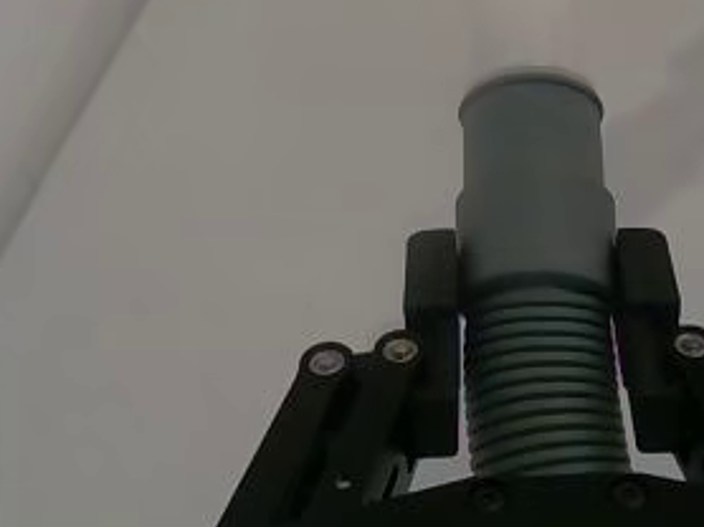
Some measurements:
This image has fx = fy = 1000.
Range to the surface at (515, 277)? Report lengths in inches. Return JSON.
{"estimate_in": 5.8}
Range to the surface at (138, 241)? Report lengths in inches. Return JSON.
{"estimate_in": 10.9}
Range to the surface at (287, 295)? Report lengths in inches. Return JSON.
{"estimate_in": 10.0}
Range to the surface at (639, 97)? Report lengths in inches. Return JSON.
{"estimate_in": 10.0}
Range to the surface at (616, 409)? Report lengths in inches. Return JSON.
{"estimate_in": 5.6}
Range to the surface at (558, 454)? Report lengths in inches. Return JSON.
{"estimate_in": 5.4}
